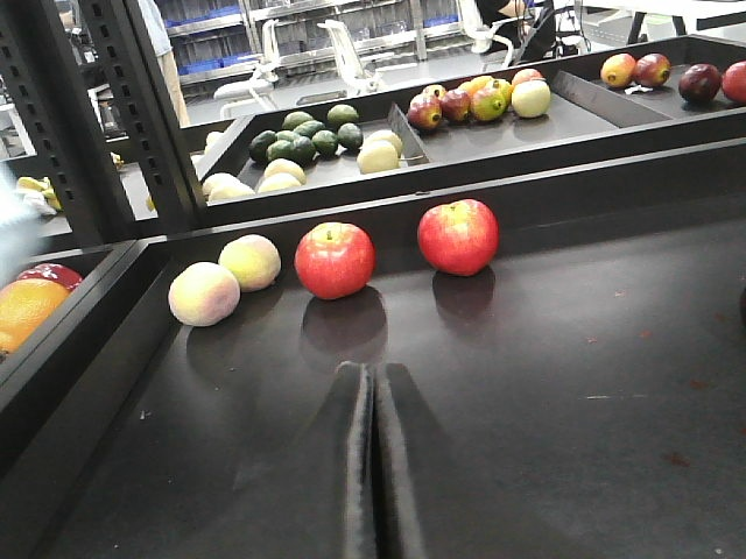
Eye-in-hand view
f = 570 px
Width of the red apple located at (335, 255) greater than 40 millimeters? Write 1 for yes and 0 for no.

1

